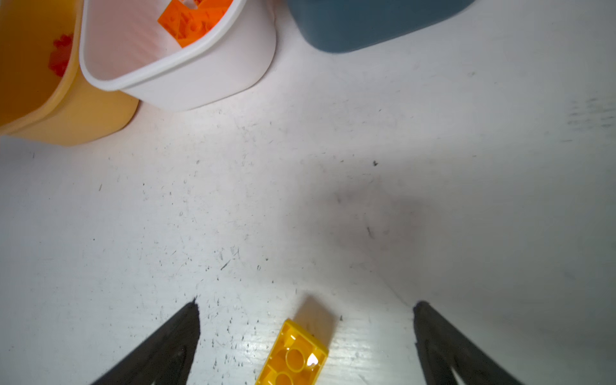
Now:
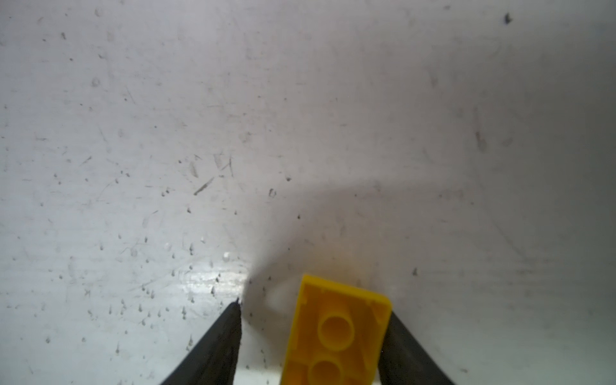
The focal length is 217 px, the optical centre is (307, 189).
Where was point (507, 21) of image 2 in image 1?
[375, 164]
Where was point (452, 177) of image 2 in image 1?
[356, 255]
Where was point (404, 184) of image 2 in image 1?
[329, 260]
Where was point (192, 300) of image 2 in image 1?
[217, 334]
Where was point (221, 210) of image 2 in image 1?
[233, 278]
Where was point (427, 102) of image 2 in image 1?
[337, 212]
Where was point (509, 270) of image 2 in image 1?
[402, 318]
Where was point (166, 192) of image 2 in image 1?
[207, 269]
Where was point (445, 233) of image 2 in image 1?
[357, 291]
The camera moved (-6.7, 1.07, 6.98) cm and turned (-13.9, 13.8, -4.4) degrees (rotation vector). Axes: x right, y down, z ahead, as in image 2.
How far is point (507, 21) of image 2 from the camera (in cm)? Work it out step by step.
Match in image 1: (375, 164)
Lens distortion: small, but non-square pixels can throw off triangulation
Depth by eye ≈ 8.7 cm
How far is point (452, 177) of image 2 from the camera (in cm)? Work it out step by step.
Match in image 1: (356, 255)
Lens distortion: small
Without the rotation = (356, 255) rotated by (13.9, -13.8, 4.4) degrees = (299, 201)
Parallax in x = 299 − 452 = -153 px
Pixels from centre = 299 − 307 = -8 px
Depth = (focal length × move right − pixels from centre × move ahead) ÷ parallax = (217 × (-6.7) − (-8) × 6.98) ÷ (-153) = (-1453.9 − (-55.84)) ÷ (-153) = -1398.06 ÷ (-153) = 9.1 cm
